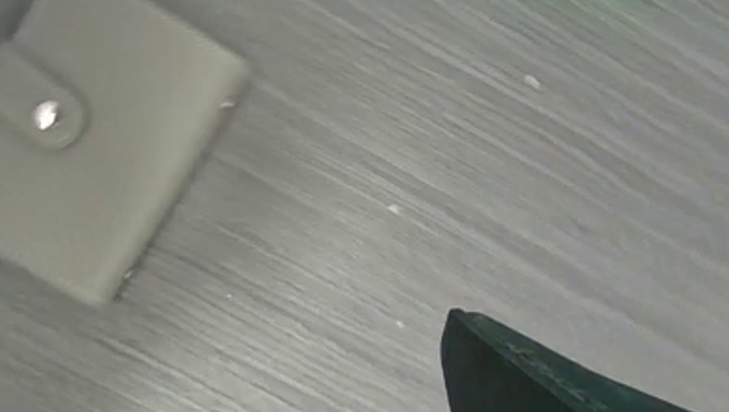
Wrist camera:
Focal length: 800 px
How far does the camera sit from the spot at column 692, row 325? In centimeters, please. 35
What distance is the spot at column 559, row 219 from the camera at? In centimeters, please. 34
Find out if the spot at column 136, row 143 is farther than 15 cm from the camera Yes
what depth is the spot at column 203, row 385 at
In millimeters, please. 306
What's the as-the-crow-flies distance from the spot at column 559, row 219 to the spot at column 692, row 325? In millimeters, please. 73
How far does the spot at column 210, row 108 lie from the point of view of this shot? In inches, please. 11
